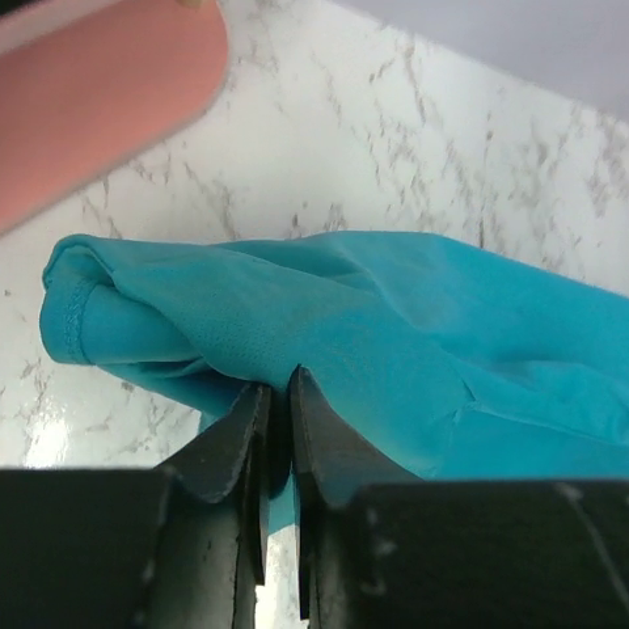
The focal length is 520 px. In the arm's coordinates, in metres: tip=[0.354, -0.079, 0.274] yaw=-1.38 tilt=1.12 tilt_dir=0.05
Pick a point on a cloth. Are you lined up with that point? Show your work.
Cloth: pixel (595, 361)
Going straight down, the gripper lands at: (189, 414)
Gap right in the picture ≈ 0.212 m
Gap up in the picture ≈ 0.024 m
Picture right, in the arm's axes = (cos(yaw), sin(yaw)) = (cos(-1.38), sin(-1.38)) = (0.190, -0.982)
Picture up, in the arm's axes = (-sin(yaw), cos(yaw)) = (0.982, 0.190)
Move = gap right * picture right + gap up * picture up = 0.212 * (0.190, -0.982) + 0.024 * (0.982, 0.190) = (0.064, -0.204) m
Target = tip + move = (0.354, -0.079) + (0.064, -0.204) = (0.418, -0.283) m
Length of the move = sqrt(0.064^2 + (-0.204)^2) = 0.214 m
Lined up (within 0.02 m)? 0.214 >= 0.02, so no
